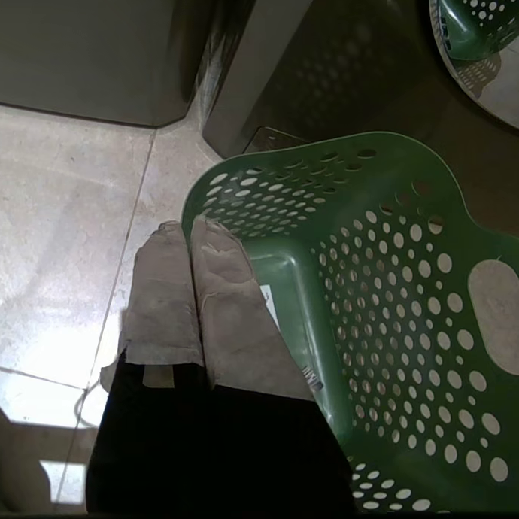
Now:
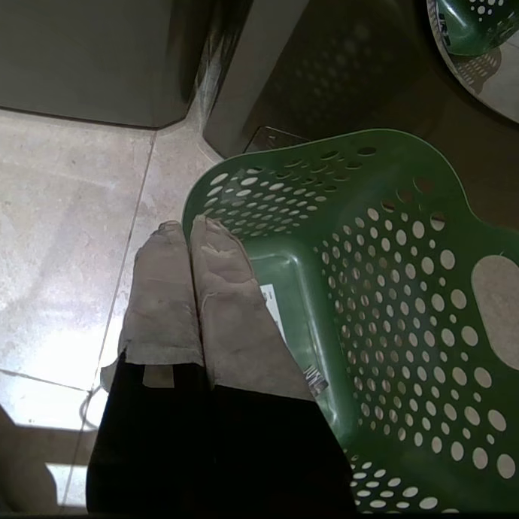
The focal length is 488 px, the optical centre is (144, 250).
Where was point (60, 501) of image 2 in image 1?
[54, 498]
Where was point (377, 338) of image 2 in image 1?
[373, 341]
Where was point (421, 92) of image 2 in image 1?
[421, 96]
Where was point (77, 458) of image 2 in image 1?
[71, 456]
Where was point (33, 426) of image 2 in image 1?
[28, 423]
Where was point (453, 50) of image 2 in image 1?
[453, 54]
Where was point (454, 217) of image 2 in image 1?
[452, 221]
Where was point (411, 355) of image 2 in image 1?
[406, 357]
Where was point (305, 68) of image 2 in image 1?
[305, 69]
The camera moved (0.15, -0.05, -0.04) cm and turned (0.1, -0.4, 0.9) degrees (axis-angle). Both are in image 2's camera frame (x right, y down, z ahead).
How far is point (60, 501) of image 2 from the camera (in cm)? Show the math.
Match in image 1: (54, 498)
Lens distortion: small
With the camera's turn undone = (54, 498) rotated by (-0.1, 0.4, -0.9) degrees = (61, 500)
Parallax in x = 61 − 60 = 1 px, too small to triangulate
Depth by eye ≈ 65.8 cm
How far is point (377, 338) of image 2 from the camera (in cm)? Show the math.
Match in image 1: (373, 341)
Lens distortion: small
With the camera's turn undone = (373, 341) rotated by (-0.1, 0.4, -0.9) degrees = (379, 339)
Parallax in x = 379 − 377 = 2 px, too small to triangulate
Depth by eye ≈ 61.0 cm
